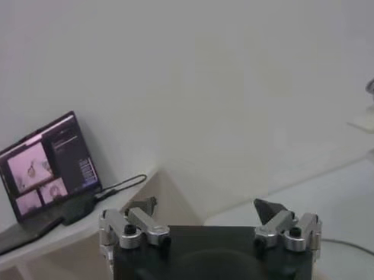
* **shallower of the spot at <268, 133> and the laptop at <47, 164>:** The spot at <268, 133>
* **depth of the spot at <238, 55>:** 631 millimeters
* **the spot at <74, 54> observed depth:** 734 millimeters
